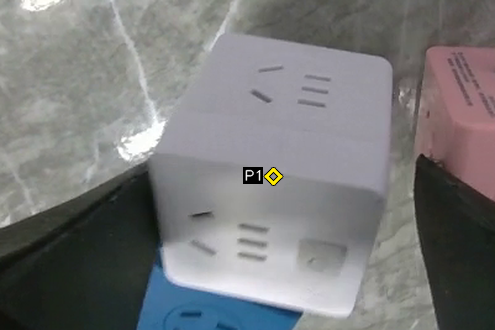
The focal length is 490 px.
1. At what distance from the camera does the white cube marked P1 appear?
0.115 m
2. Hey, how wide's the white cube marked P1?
0.056 m
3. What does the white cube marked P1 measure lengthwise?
0.080 m
